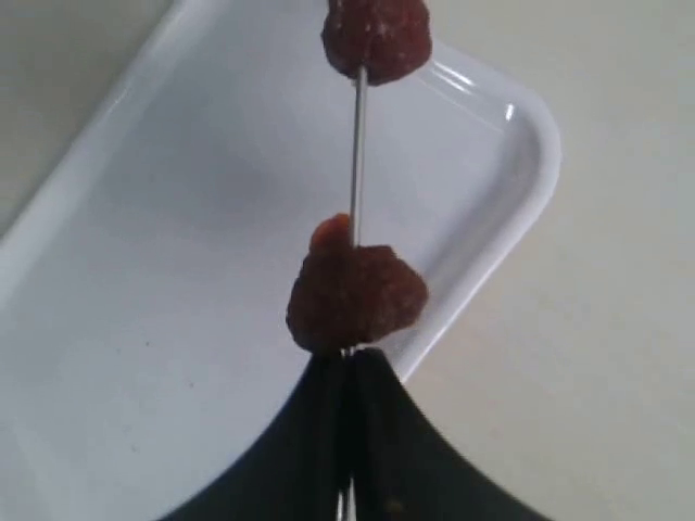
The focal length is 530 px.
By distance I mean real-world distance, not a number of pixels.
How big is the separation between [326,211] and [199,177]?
0.064m

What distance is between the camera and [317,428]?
3.26 inches

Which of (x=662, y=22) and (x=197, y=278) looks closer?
(x=662, y=22)

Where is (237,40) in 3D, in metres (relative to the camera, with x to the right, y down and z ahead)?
(-0.048, -0.088, 0.239)

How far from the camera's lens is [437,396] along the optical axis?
17.3 cm

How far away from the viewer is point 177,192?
0.234 meters

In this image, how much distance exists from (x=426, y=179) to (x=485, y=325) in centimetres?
5.4

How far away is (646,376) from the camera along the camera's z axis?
5.98 inches

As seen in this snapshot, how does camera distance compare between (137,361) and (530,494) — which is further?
(137,361)

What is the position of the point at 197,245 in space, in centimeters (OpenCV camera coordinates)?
(-6.2, 0.3, 22.3)

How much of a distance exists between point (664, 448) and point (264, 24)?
213 millimetres

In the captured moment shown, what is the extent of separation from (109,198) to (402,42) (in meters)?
0.186

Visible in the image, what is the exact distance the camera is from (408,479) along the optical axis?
7.0cm

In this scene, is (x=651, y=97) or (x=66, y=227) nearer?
(x=651, y=97)

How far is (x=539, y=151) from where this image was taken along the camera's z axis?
173 millimetres

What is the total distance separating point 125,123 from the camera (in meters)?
0.254

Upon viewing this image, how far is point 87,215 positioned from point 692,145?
243mm

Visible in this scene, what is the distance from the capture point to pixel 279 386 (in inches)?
7.64

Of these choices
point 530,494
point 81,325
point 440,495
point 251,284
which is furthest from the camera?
point 81,325

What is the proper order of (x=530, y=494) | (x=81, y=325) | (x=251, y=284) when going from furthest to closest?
(x=81, y=325) → (x=251, y=284) → (x=530, y=494)

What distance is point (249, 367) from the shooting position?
0.659 ft

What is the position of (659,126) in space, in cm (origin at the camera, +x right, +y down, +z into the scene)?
(9.6, -3.4, 16.5)

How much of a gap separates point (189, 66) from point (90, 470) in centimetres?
17.8
